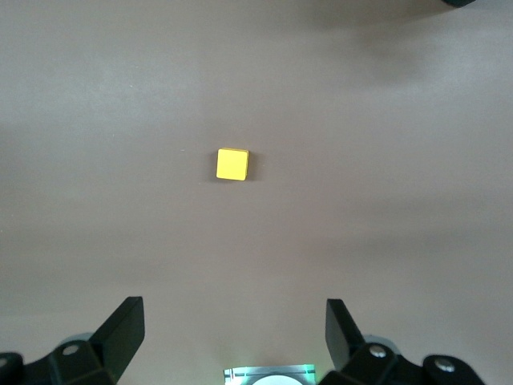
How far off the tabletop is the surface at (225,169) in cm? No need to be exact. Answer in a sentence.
It's 6 centimeters up.

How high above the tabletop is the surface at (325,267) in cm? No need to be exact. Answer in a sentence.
It's 0 centimeters up.

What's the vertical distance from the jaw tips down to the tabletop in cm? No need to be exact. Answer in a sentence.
I'd estimate 43 centimeters.

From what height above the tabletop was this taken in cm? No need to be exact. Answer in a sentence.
It's 58 centimeters up.

